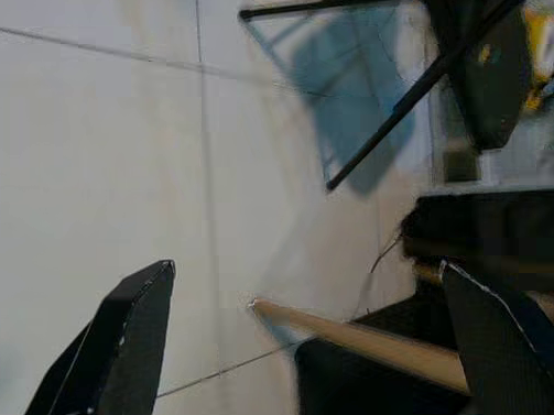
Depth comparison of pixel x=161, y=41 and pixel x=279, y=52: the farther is pixel x=279, y=52.
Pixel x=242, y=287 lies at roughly 38 inches from the camera.
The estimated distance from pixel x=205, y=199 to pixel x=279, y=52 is 17 inches.
